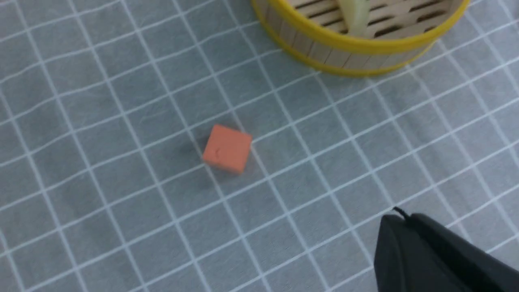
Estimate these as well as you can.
- how wide is the orange cube @ [227, 148], more than 8 cm?
- no
